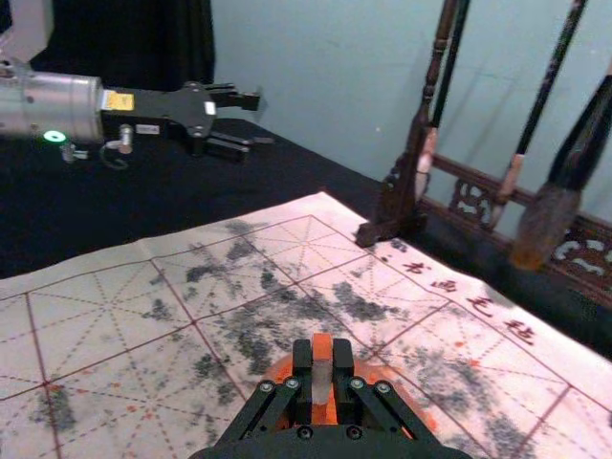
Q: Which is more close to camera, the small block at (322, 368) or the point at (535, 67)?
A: the small block at (322, 368)
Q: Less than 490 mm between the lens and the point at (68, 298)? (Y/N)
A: Y
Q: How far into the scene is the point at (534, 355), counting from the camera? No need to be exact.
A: 285 mm
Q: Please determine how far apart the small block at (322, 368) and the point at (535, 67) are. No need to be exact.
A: 395 mm
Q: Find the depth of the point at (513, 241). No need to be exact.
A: 295 mm
